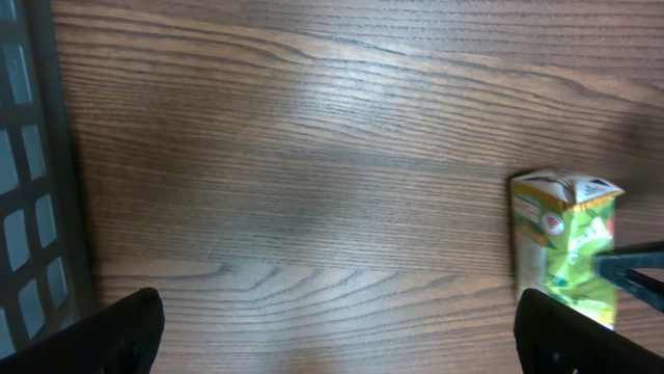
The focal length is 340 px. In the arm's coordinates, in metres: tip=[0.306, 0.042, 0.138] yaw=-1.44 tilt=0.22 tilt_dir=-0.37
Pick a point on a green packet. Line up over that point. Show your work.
Green packet: pixel (561, 201)
Going straight down, the gripper lands at: (310, 180)
Offset right in the image ≈ 0.165 m
Offset up in the image ≈ -0.008 m
Image right, in the arm's axes = (cos(yaw), sin(yaw)) = (cos(-1.44), sin(-1.44)) = (0.130, -0.991)
Image up, in the arm's axes = (-sin(yaw), cos(yaw)) = (0.991, 0.130)
Move = offset right · image right + offset up · image up = 0.165 · (0.130, -0.991) + (-0.008) · (0.991, 0.130) = (0.014, -0.165) m
New position = tip + move = (0.306, 0.042) + (0.014, -0.165) = (0.320, -0.123) m
Distance to move = √(0.014² + (-0.165)²) = 0.166 m
Lined up before the move (within 0.02 m)? 0.166 ≥ 0.02, so no
